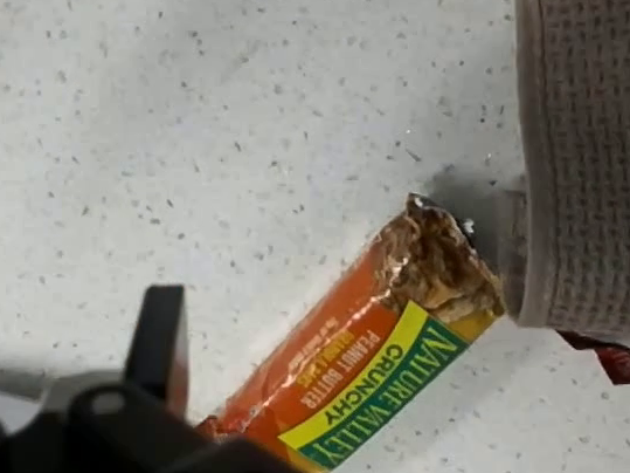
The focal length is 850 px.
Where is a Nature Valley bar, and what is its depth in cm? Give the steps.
Location: (360, 355)
Edges: (315, 306), (413, 396)
Apparent size = √((413 - 315)² + (396 - 306)²) = 133 px
Actual size ≈ 4.3 cm
Depth = focal length × actual size / apparent size = 850 × 4.3 / 133 = 27.5 cm
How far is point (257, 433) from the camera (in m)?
0.28
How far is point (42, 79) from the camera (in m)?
0.27
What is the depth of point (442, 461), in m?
0.32
